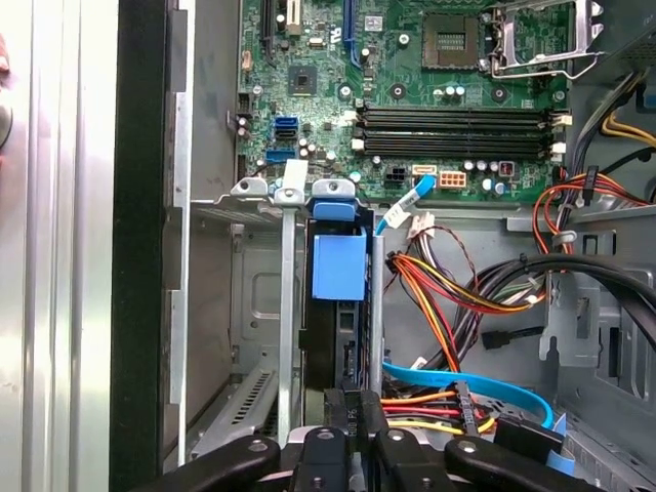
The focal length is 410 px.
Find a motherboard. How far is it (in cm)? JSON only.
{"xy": [376, 91], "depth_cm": 30.2}
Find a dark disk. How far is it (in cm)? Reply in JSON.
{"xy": [397, 91], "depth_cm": 30.1}
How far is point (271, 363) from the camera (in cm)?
31.8
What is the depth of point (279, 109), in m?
0.303
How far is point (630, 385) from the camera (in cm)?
28.5
